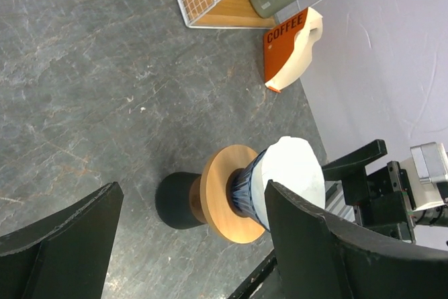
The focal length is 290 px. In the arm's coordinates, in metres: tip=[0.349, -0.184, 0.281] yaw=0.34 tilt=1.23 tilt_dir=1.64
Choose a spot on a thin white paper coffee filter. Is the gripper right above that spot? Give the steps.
Thin white paper coffee filter: at (287, 166)
Going straight down, the gripper lands at: (62, 212)
Gap right in the image ≈ 0.161 m
Gap up in the image ≈ 0.041 m
Image right, in the arm's axes = (cos(yaw), sin(yaw)) = (cos(0.34), sin(0.34)) = (0.943, 0.333)
Image up, in the arm's axes = (-sin(yaw), cos(yaw)) = (-0.333, 0.943)
Move = gap right × image right + gap up × image up = 0.161 × (0.943, 0.333) + 0.041 × (-0.333, 0.943) = (0.138, 0.092) m
Target = tip + move = (0.349, -0.184) + (0.138, 0.092) = (0.487, -0.092) m
Length of the move = √(0.138² + 0.092²) = 0.166 m
Lined up (within 0.02 m)? 0.166 ≥ 0.02, so no
